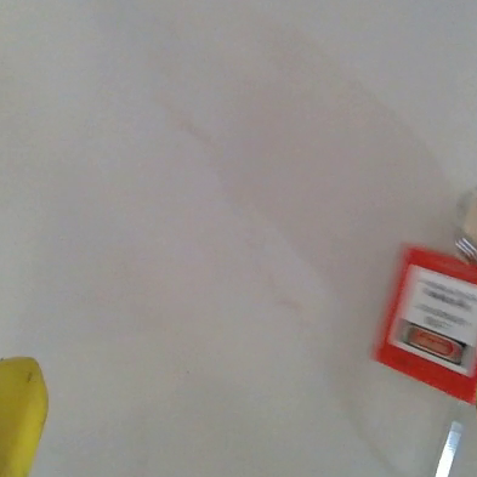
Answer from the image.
What advance is still needed to bring the fingertips level with the shackle at x=448, y=459? Give it in millimeters. Roughly 49 mm
Give the lateral move that would center the gripper on the shackle at x=448, y=459. Give it in millimeters. Right: 71 mm
